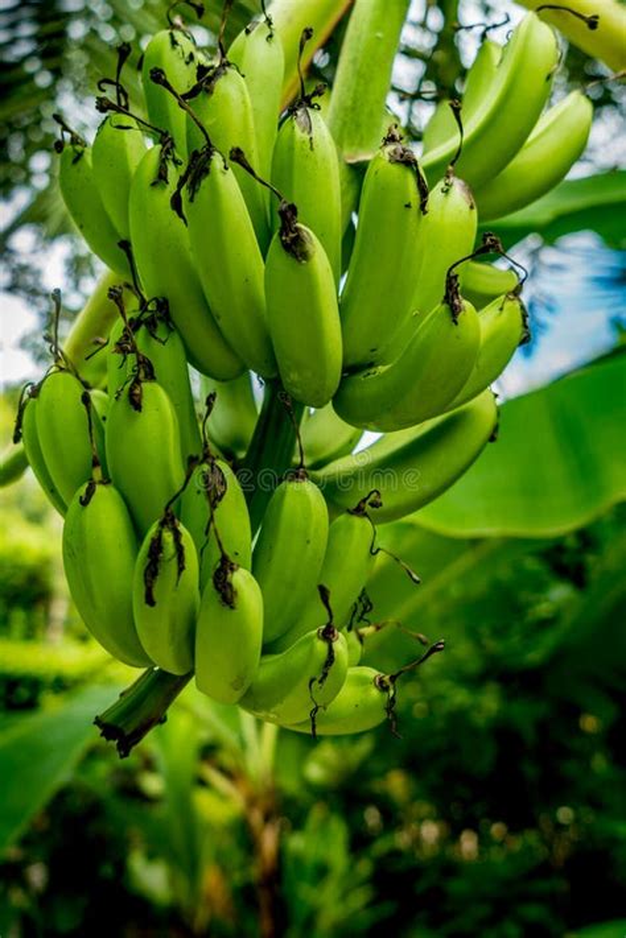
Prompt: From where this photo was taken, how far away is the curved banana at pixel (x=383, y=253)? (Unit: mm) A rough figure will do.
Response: Roughly 606 mm.

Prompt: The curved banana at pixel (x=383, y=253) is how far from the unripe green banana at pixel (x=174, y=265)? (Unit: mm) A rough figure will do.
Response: Approximately 100 mm.

